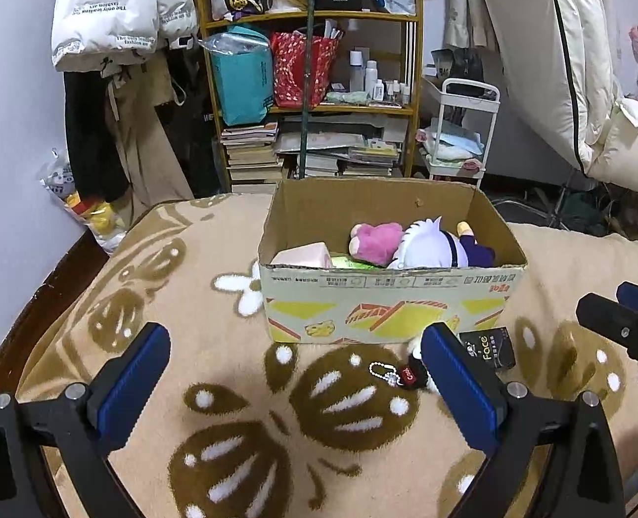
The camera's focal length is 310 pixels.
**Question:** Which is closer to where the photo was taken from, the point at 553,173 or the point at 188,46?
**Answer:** point at 188,46

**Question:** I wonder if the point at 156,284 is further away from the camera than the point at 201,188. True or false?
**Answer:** False.

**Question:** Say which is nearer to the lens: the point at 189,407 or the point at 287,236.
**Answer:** point at 189,407

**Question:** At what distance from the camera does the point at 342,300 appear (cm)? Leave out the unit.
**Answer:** 25.2

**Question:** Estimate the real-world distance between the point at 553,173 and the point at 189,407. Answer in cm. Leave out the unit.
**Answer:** 177.3

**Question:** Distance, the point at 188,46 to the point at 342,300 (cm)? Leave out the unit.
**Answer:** 88.2

